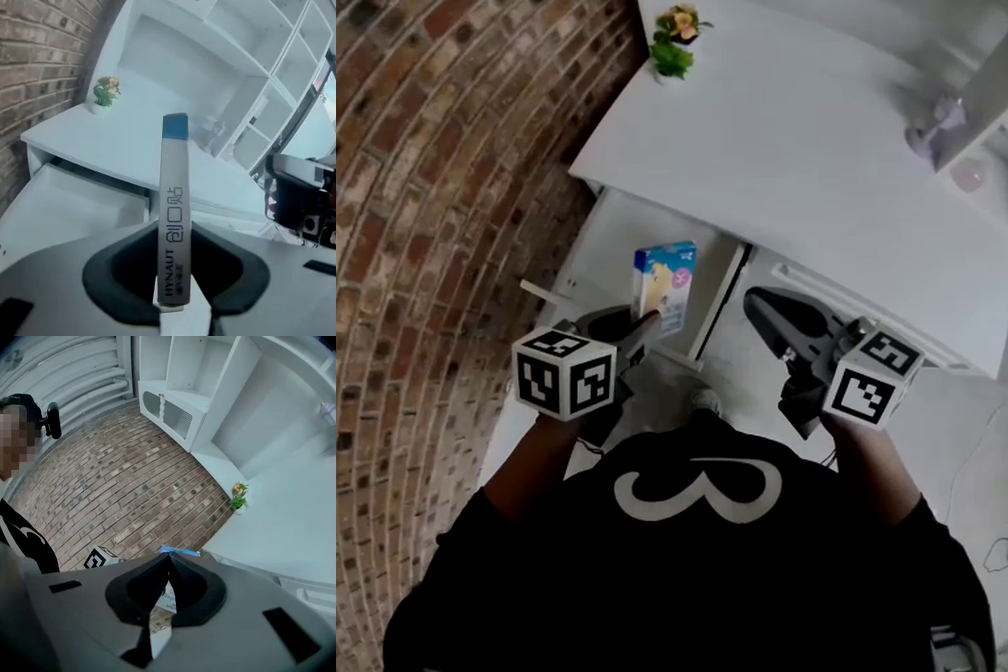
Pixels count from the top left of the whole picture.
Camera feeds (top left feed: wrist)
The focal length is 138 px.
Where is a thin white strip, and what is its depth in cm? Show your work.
Location: (175, 197)
Opposite edges: (159, 211), (191, 211)
Apparent size = 191 − 159 = 32 px
Physical size ≈ 2.2 cm
Distance from the camera = focal length × physical size / apparent size = 138 × 2.2 / 32 = 9.5 cm
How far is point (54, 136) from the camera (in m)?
0.281
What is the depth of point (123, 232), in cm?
8.3
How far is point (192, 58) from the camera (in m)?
0.720
